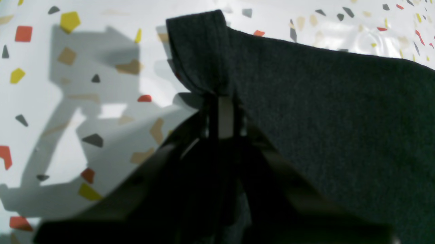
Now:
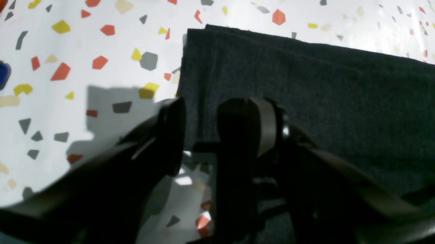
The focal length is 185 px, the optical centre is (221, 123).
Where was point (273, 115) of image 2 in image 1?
moved
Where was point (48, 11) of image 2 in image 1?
out of view
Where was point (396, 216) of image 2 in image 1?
on the gripper
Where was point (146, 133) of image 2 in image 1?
on the gripper
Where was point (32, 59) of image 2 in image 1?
out of view
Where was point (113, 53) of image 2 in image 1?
out of view
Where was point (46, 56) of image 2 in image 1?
out of view
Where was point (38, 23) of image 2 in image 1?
out of view
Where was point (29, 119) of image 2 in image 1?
out of view
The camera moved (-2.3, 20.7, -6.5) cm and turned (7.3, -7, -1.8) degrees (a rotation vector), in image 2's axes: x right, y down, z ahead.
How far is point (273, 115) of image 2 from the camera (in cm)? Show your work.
Same point in image 1: it moved, so can't triangulate
Estimated depth ≈ 8.3 cm
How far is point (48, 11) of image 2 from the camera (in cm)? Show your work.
Same point in image 1: out of view, so can't triangulate
Estimated depth ≈ 13.2 cm
